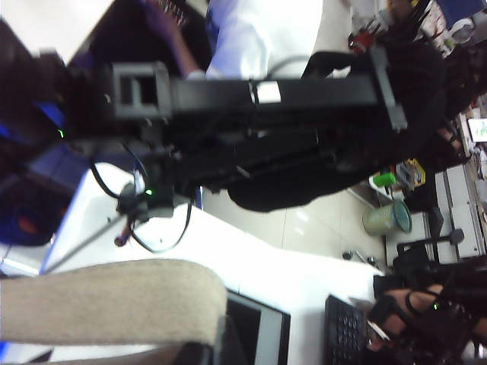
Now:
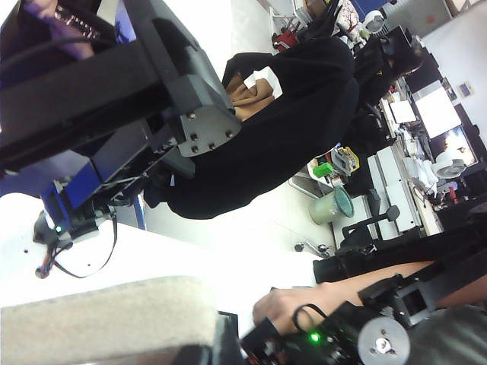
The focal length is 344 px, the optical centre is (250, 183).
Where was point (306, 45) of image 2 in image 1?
[393, 49]
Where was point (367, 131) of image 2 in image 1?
[438, 146]
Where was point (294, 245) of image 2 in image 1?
[342, 253]
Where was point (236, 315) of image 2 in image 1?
[288, 315]
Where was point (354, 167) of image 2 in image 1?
[420, 182]
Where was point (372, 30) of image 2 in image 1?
[459, 40]
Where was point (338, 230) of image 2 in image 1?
[392, 245]
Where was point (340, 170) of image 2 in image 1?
[403, 183]
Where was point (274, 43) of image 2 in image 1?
[350, 44]
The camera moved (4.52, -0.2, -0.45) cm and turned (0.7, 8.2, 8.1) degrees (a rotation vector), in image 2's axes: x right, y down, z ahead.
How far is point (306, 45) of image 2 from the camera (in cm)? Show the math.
Same point in image 1: (393, 49)
Lens distortion: small
Without the rotation = (393, 49) rotated by (-0.7, -8.2, -8.1) degrees = (319, 45)
Parallax in x = 319 − 306 = 13 px
Pixels from centre = 319 − 250 = 69 px
Depth = (focal length × move right − pixels from centre × move ahead) ÷ parallax = (344 × 4.52 − 69 × (-0.45)) ÷ 13 = (1554.88 − (-31.05)) ÷ 13 = 1585.93 ÷ 13 = 122.0 cm
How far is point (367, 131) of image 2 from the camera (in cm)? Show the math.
Same point in image 1: (438, 146)
Lens distortion: small
Without the rotation = (438, 146) rotated by (-0.7, -8.2, -8.1) degrees = (372, 131)
Parallax in x = 372 − 367 = 5 px, too small to triangulate
Estimated depth ≈ 340.6 cm
